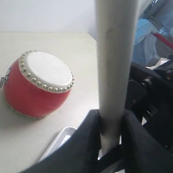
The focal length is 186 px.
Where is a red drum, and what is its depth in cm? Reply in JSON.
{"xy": [36, 93], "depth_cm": 36.2}
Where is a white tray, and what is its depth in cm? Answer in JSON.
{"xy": [58, 140], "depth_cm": 41.2}
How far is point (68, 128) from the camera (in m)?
0.450
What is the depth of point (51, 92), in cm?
37.2
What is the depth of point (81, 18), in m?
0.871
